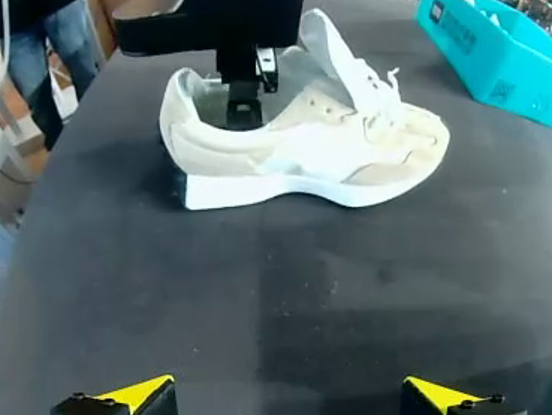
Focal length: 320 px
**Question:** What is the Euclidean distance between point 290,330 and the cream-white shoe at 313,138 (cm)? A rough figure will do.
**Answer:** 16 cm.

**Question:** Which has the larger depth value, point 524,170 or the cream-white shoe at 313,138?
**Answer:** Point 524,170.

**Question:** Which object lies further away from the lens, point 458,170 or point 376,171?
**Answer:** Point 458,170.

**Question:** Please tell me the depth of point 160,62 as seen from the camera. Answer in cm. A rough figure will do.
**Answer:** 47 cm.

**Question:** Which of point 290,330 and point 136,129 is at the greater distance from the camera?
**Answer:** Point 136,129.

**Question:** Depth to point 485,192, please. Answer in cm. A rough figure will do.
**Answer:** 33 cm.

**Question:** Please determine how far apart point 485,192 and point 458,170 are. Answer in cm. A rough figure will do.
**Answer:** 4 cm.

